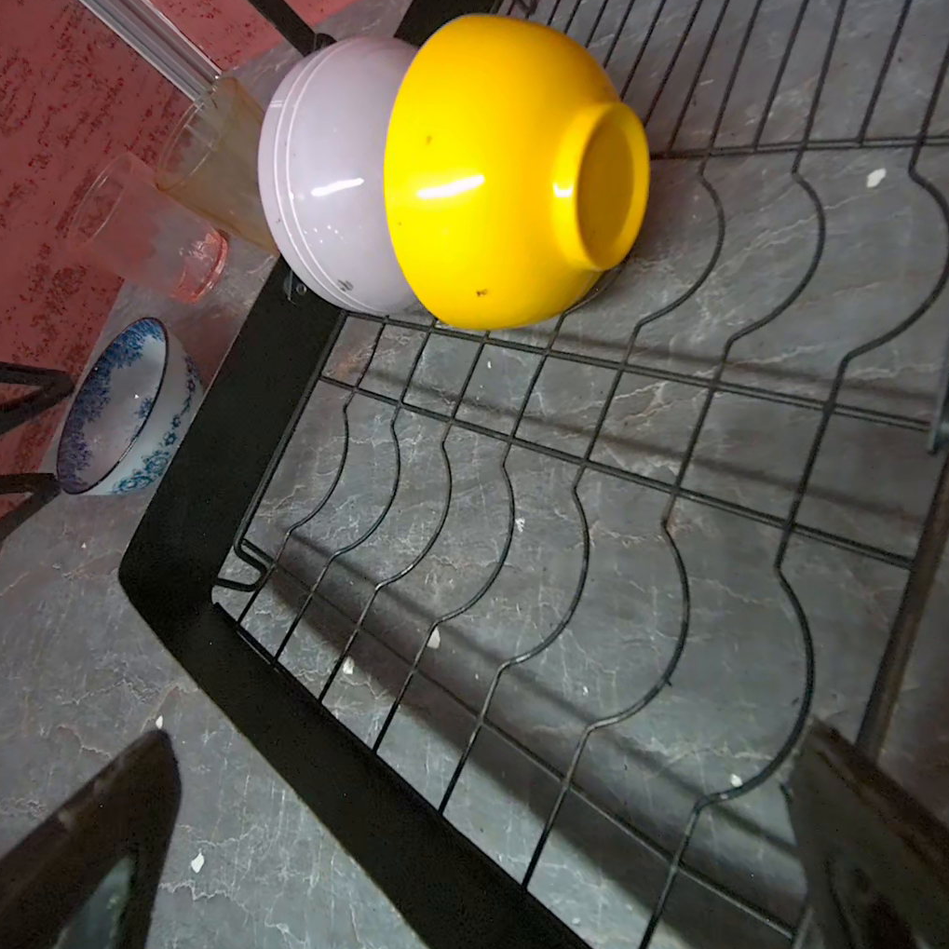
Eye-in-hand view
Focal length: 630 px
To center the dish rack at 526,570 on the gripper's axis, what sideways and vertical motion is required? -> Go 0.022 m right and 0.076 m down.
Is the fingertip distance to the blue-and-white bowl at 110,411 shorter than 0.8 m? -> yes
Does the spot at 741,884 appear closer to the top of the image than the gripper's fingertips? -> No.
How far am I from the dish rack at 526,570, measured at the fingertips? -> It measures 0.155 m.
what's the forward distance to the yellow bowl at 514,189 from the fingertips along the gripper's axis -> Roughly 0.149 m.
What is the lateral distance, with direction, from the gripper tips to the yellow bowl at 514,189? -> Looks like 0.015 m right.
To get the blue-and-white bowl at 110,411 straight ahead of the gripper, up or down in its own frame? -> You'd move down.
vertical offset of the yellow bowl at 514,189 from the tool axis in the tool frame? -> Estimate: 0.057 m up.
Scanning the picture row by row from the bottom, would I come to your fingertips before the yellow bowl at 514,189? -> Yes.
